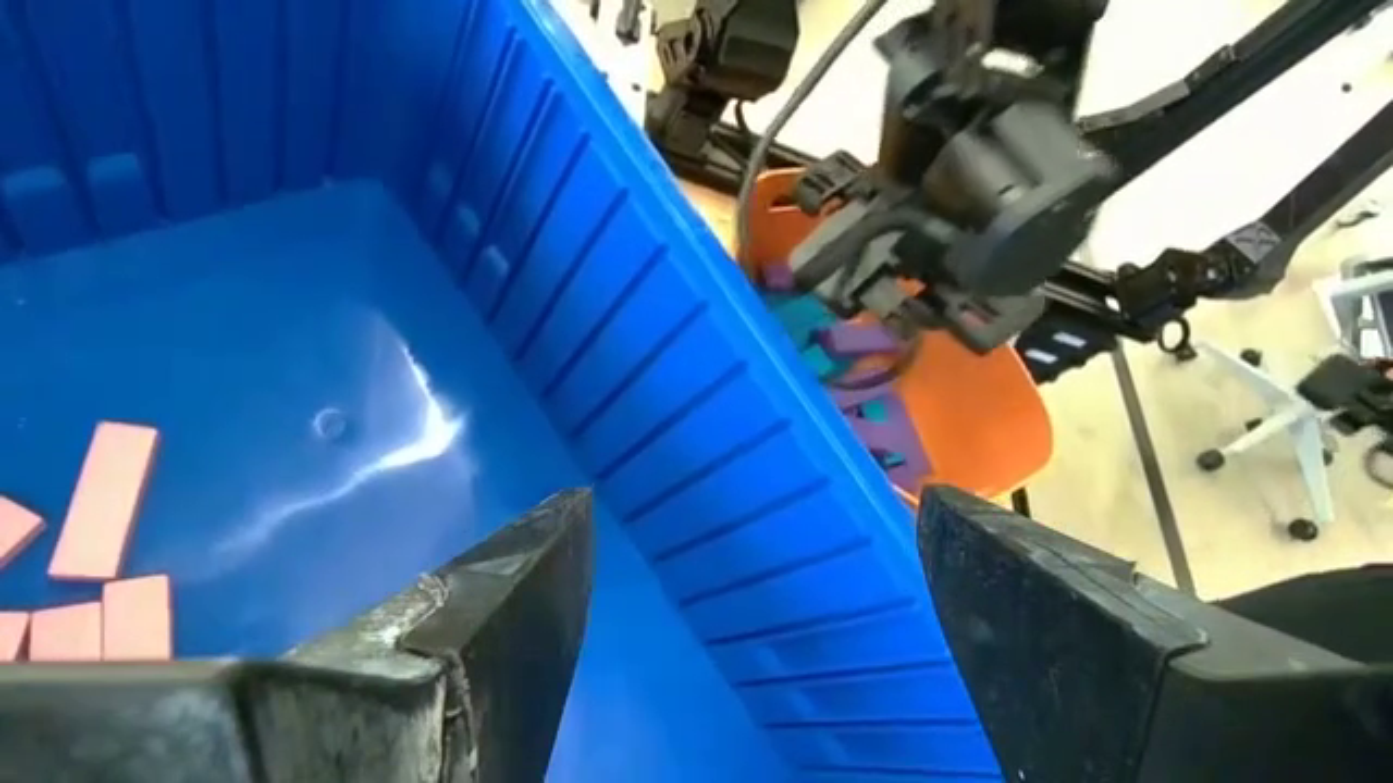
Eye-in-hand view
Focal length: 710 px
How long is one of the pink blocks from one end to the other? Answer: 76 millimetres
